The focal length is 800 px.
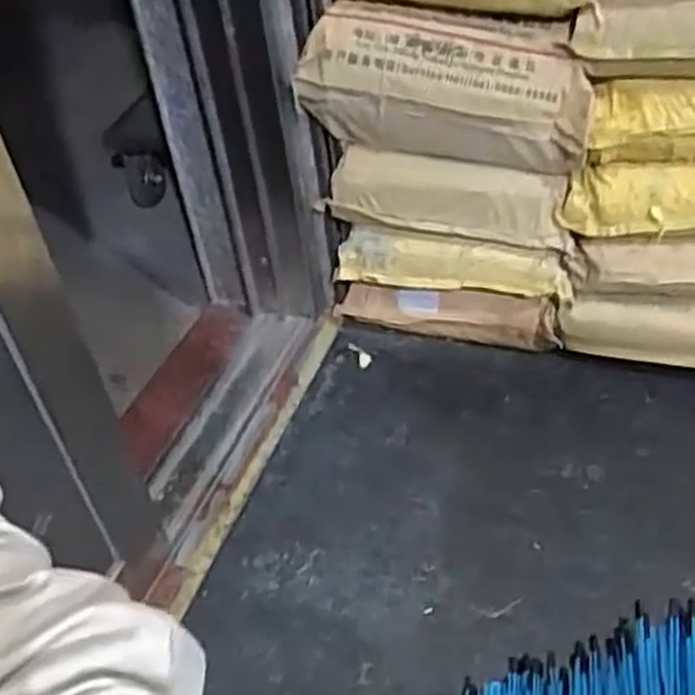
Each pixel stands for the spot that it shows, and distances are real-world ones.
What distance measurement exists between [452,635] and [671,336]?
64.0 centimetres

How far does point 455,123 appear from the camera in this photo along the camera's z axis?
1.259 m

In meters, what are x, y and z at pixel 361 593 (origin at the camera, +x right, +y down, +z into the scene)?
(0.020, 0.345, 1.118)

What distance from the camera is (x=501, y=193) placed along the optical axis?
1.308m

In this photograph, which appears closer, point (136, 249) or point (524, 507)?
point (524, 507)

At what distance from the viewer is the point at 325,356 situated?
1.500 meters

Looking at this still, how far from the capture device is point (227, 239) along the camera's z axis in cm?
157.5

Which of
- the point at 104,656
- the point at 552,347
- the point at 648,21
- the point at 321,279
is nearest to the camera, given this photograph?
the point at 104,656

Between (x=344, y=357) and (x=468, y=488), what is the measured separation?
390 mm

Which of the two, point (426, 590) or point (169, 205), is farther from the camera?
point (169, 205)

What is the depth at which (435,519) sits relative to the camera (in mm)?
1193

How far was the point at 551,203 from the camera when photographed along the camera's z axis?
128.8cm

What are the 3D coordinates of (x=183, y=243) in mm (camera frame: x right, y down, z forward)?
(-392, -251, 2014)

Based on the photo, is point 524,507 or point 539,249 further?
point 539,249

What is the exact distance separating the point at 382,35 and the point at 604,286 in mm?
533

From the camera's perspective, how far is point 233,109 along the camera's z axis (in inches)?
56.15

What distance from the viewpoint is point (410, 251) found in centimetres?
139.7

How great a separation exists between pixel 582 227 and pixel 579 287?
107mm

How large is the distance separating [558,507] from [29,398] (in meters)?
0.733

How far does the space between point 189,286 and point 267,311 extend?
0.434 m

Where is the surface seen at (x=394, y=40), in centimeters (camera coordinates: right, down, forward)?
(7.3, -46.1, 122.7)

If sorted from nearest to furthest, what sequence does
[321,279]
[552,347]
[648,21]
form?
1. [648,21]
2. [552,347]
3. [321,279]

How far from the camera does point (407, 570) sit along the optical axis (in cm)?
112.8
